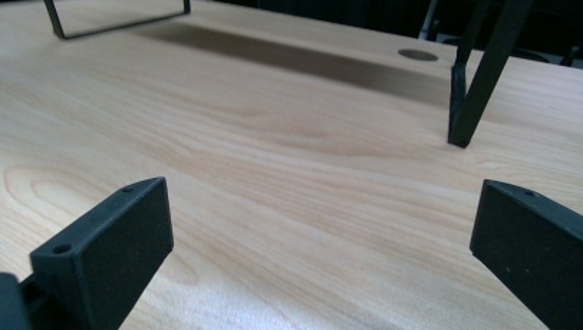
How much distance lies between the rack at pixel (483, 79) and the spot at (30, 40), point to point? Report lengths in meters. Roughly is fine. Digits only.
0.58
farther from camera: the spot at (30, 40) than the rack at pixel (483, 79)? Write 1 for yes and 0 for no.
1
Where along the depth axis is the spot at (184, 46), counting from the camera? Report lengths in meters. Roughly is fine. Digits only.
0.49
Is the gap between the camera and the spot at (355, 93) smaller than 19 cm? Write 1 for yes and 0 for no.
0
